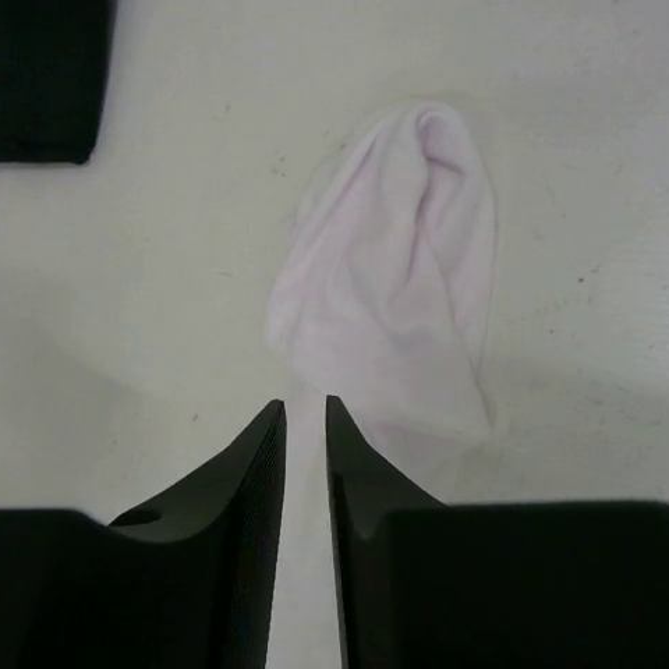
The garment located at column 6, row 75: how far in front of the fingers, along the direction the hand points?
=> Around 34.6 centimetres
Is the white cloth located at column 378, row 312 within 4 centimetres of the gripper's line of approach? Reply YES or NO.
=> NO
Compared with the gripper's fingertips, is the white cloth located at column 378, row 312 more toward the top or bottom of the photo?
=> Top
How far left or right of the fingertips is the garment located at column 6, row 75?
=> 23.7 centimetres left
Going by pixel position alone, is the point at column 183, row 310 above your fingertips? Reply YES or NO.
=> YES
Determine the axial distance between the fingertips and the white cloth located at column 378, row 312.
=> Around 9.5 centimetres
